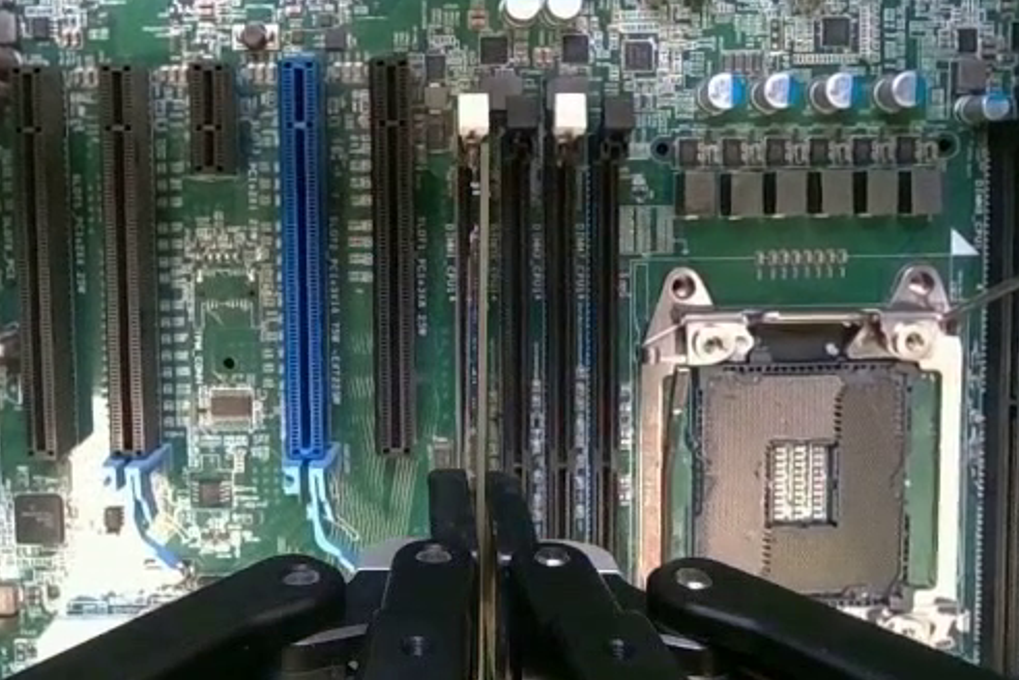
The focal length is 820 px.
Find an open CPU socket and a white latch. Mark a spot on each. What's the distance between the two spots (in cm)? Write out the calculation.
Open CPU socket: pixel (798, 475), depth ≈ 19.0 cm
White latch: pixel (471, 115), depth ≈ 17.1 cm
Difference in the image plane ≈ 11.3 cm
Depth difference = 19.0 - 17.1 = 1.9 cm
Total distance = √(difference in the image plane² + depth difference²) = √(11.3² + 1.9²) = 11.5 cm
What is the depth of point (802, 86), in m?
0.187
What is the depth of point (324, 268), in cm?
18.9
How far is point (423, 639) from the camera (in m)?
0.085
